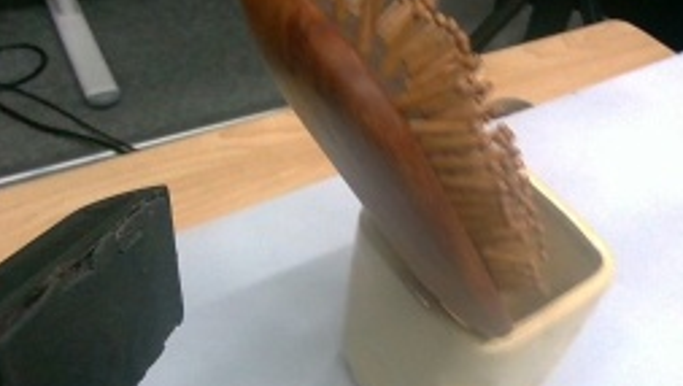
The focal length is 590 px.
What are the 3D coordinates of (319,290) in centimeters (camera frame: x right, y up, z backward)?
(-1.1, -5.4, -33.2)

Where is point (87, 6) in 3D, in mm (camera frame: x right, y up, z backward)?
(-658, 490, -1612)

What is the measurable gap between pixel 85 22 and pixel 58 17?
76 mm

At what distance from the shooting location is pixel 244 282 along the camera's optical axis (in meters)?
0.332

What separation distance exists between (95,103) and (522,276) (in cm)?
133.5

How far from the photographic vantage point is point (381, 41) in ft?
0.389

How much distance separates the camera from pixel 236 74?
4.814 feet

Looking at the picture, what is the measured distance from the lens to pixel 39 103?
1.358 meters

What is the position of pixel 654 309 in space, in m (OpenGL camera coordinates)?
(0.193, -0.072, -0.339)

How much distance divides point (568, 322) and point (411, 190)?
0.124 m

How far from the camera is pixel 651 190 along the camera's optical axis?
41.1 centimetres

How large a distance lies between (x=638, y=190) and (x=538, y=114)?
3.94 inches

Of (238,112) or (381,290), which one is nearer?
(381,290)

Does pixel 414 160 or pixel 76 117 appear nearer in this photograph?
pixel 414 160

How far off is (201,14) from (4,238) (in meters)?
1.375

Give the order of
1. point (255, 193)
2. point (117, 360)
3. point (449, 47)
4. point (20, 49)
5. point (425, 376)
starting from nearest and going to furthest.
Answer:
1. point (117, 360)
2. point (449, 47)
3. point (425, 376)
4. point (255, 193)
5. point (20, 49)

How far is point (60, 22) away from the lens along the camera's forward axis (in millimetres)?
1489

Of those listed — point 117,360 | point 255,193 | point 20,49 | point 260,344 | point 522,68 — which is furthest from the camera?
point 20,49

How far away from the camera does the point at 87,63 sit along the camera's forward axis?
139.4cm

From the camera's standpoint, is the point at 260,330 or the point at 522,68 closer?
the point at 260,330

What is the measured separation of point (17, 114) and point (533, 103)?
1197 millimetres

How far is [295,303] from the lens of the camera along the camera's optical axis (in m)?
0.324

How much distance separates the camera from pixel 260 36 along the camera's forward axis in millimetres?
128
